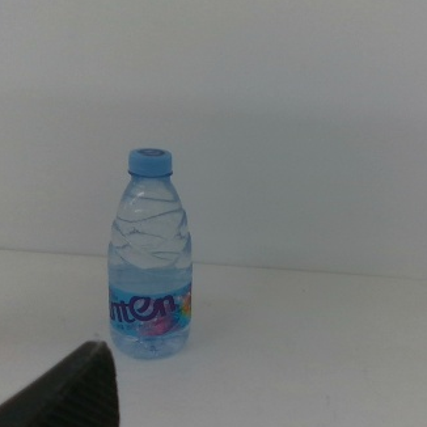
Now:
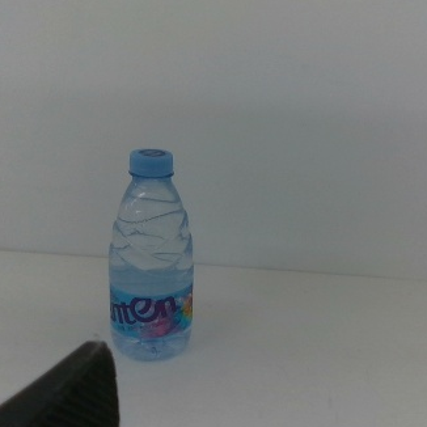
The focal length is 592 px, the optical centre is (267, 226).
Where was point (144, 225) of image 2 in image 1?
[143, 224]
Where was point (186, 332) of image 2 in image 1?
[185, 330]
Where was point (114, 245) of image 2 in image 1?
[113, 244]
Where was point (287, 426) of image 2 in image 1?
[286, 424]
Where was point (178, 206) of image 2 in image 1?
[177, 205]
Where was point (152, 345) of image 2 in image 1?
[151, 343]
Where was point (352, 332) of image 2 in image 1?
[351, 330]
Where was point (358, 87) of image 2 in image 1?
[356, 86]
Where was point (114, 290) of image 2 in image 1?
[113, 288]
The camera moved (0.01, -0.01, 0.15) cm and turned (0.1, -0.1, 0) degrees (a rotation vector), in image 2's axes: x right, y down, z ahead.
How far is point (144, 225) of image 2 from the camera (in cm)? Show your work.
In image 1: (143, 224)
Lens distortion: small
Corrected for the turn = (143, 224) rotated by (-0.1, 0.1, 0) degrees = (144, 225)
Shift in x = 144 − 144 = 0 px, too small to triangulate
Depth by eye ≈ 43.8 cm
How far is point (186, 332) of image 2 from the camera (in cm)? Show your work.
In image 1: (185, 330)
Lens distortion: small
Corrected for the turn = (185, 330) rotated by (-0.1, 0.1, 0) degrees = (186, 331)
Shift in y = 331 − 332 = -1 px, too small to triangulate
Depth by eye ≈ 48.4 cm
